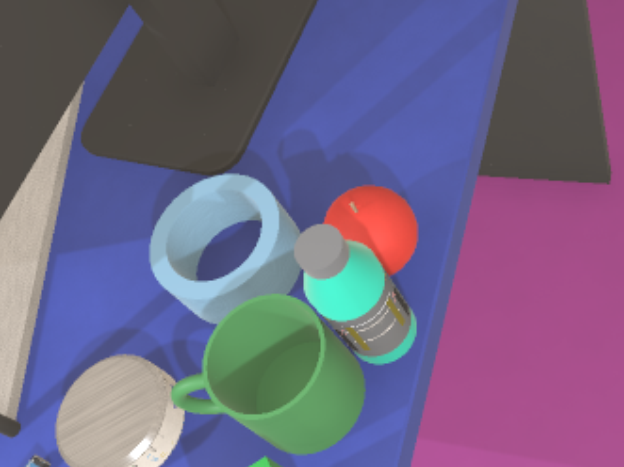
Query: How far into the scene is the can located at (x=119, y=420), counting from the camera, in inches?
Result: 24.2 inches
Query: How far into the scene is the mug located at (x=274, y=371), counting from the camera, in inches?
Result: 24.6 inches
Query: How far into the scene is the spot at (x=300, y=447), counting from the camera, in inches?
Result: 22.7 inches
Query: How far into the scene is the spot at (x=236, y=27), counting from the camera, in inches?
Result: 31.5 inches
